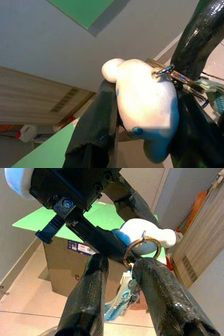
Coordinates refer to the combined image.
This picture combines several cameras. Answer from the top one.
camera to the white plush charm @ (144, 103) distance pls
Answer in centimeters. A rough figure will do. 6 cm
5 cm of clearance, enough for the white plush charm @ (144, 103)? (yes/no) Yes
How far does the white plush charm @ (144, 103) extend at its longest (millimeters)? 42 mm
